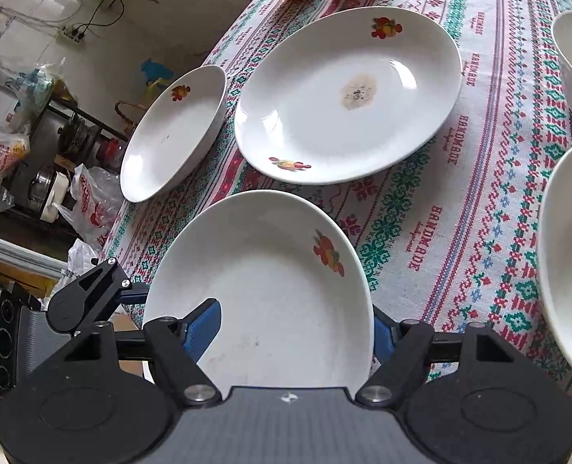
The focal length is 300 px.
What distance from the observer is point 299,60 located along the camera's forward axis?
0.247 metres

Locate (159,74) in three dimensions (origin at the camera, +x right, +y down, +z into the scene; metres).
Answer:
(-0.732, -0.908, 1.449)

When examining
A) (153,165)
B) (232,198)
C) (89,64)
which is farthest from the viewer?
(89,64)

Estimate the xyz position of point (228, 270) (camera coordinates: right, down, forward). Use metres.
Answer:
(-0.038, 0.025, 0.195)

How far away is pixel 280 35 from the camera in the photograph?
0.315 metres

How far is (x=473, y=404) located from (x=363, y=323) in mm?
74

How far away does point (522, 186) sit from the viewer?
134 mm

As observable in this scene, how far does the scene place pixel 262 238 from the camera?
7.21 inches

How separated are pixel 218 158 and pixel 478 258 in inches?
9.49

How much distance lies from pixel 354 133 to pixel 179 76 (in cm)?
178.7

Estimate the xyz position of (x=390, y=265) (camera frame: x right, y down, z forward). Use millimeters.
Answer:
(60, 19, 165)

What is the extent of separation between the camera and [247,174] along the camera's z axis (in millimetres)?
253

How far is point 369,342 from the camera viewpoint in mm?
109

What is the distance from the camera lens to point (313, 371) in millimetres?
140

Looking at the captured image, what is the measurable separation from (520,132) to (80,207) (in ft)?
4.670

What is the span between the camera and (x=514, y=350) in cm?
6.4

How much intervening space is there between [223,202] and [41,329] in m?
0.195

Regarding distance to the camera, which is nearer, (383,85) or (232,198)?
(232,198)

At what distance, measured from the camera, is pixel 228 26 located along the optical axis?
1.259 m

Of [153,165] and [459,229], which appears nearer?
[459,229]

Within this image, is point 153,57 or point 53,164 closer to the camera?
point 53,164

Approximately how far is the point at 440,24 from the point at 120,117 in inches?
68.29

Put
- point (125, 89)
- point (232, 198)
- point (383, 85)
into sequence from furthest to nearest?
1. point (125, 89)
2. point (383, 85)
3. point (232, 198)
